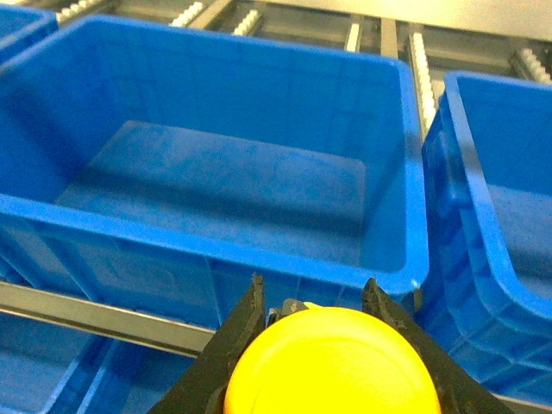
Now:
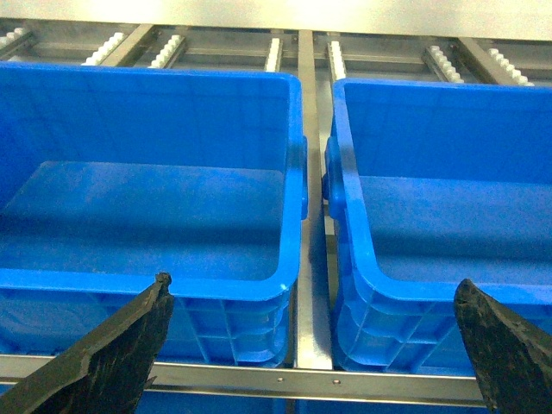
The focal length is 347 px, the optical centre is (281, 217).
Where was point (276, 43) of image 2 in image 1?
[356, 29]
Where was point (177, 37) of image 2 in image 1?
[255, 12]
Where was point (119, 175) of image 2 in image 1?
[199, 143]
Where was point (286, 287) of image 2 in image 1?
[418, 284]
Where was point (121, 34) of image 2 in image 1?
[200, 4]
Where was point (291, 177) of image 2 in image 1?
[410, 168]
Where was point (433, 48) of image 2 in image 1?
[525, 51]
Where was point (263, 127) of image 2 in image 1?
[356, 112]
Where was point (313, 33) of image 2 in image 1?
[396, 22]
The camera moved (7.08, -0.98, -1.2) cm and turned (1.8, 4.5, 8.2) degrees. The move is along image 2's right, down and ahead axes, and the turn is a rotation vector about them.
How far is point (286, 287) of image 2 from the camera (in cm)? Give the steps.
Same point in image 1: (418, 284)
Lens distortion: small
Without the rotation = (418, 284) rotated by (-1.8, -4.5, -8.2) degrees = (397, 275)
Parallax in x = 397 − 286 = 111 px
Pixels from centre = 397 − 281 = 116 px
Depth = (focal length × move right − pixels from centre × move ahead) ÷ parallax = (347 × 7.08 − 116 × (-1.2)) ÷ 111 = (2456.76 − (-139.2)) ÷ 111 = 2595.96 ÷ 111 = 23.4 cm
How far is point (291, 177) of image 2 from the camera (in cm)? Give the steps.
Same point in image 1: (410, 168)
Lens distortion: small
Without the rotation = (410, 168) rotated by (-1.8, -4.5, -8.2) degrees = (372, 165)
Parallax in x = 372 − 291 = 81 px
Pixels from centre = 372 − 281 = 91 px
Depth = (focal length × move right − pixels from centre × move ahead) ÷ parallax = (347 × 7.08 − 91 × (-1.2)) ÷ 81 = (2456.76 − (-109.2)) ÷ 81 = 2565.96 ÷ 81 = 31.7 cm
